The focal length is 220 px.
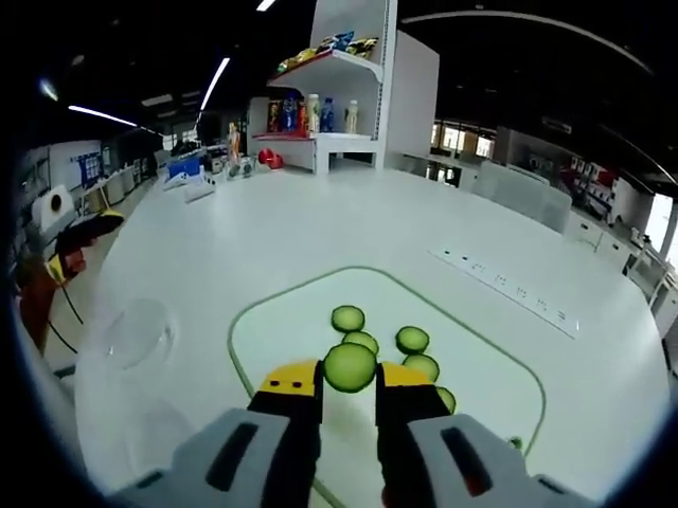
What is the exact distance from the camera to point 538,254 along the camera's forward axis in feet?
1.274

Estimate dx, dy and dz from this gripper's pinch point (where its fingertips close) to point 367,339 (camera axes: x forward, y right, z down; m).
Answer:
(0.062, 0.001, 0.020)

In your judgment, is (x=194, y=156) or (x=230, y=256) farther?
(x=194, y=156)

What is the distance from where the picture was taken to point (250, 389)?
0.456 ft

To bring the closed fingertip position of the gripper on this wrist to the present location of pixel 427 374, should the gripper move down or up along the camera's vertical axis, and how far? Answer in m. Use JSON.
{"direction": "down", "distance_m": 0.043}

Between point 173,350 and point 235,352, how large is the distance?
0.076m

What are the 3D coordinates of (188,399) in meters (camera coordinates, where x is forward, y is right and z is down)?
(0.117, -0.137, 0.120)

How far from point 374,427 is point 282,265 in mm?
231

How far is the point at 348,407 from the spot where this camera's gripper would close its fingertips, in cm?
6.0

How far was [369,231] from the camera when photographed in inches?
15.87

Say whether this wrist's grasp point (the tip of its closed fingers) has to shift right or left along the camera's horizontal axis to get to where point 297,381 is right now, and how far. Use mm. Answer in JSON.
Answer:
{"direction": "left", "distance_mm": 36}

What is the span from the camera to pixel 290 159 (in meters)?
0.921

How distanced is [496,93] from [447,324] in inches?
219.14

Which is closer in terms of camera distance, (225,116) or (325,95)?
(325,95)

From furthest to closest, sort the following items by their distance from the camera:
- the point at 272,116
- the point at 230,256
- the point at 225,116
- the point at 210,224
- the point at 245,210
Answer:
1. the point at 225,116
2. the point at 272,116
3. the point at 245,210
4. the point at 210,224
5. the point at 230,256

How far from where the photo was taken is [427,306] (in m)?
0.238

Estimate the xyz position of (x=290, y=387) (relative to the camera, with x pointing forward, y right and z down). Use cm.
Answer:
(7.9, -2.6, 5.6)

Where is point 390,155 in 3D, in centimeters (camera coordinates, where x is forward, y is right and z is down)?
(252.2, 45.8, -122.0)

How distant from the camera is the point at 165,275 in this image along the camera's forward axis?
244 mm

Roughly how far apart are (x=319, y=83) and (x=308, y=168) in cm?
63.5

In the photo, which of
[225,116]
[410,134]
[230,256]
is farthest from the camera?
[225,116]

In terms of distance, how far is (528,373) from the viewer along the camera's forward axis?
0.492 feet

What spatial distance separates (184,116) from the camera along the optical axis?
3.886m

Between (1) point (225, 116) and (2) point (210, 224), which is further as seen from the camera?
(1) point (225, 116)

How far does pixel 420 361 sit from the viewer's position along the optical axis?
169mm

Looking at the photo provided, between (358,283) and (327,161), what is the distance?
0.706m

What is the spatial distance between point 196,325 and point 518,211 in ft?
3.394
